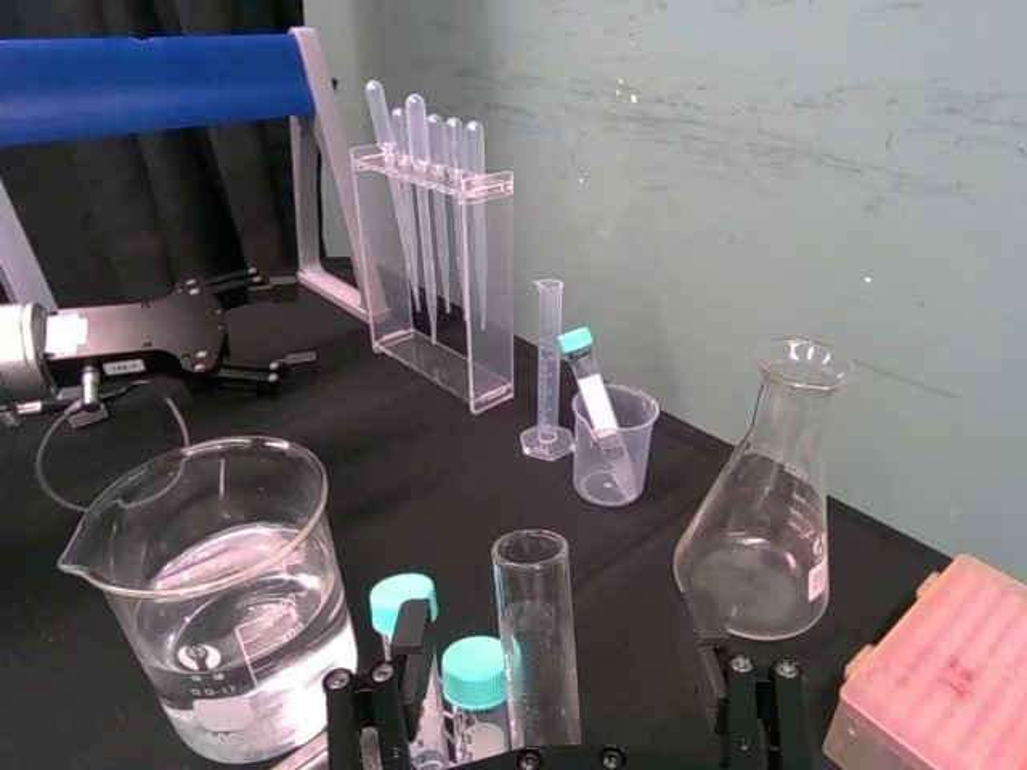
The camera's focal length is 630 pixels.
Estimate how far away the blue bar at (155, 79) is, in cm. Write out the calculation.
True span ≈ 7.1 cm
Edges: (154, 39), (157, 129)
Apparent span = sqrt((157 - 154)^2 + (129 - 39)^2) = 90 px
Depth = focal length * true span / apparent span = 630 * 7.1 / 90 = 49.7 cm
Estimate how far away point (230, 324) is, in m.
0.701
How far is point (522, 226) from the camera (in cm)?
104.1
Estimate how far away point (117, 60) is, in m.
0.503
